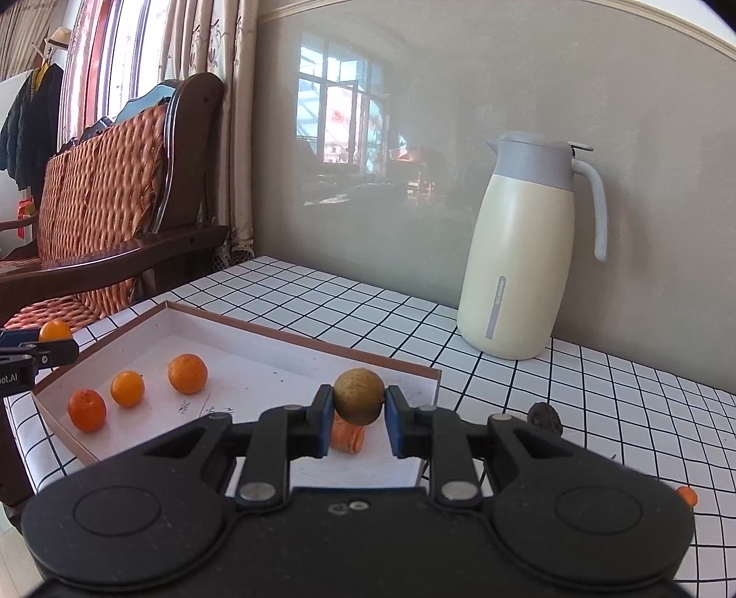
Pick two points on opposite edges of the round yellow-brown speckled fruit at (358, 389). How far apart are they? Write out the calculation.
True size ≈ 2.4 cm
Edge pixels: (358, 368), (358, 425)
Size in the image = 425 − 368 = 57 px
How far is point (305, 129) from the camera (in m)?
0.59
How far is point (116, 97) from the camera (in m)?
1.31
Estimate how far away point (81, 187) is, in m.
0.82
